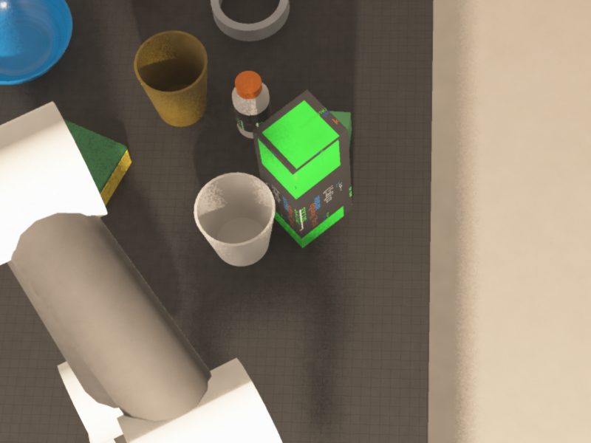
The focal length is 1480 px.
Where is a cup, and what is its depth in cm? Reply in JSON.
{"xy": [174, 72], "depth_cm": 176.2}
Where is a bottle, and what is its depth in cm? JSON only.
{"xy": [250, 102], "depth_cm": 168.1}
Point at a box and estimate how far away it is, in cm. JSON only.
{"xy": [305, 167], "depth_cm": 152.5}
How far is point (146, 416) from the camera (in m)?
1.025
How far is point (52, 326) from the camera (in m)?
1.216
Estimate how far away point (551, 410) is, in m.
2.398
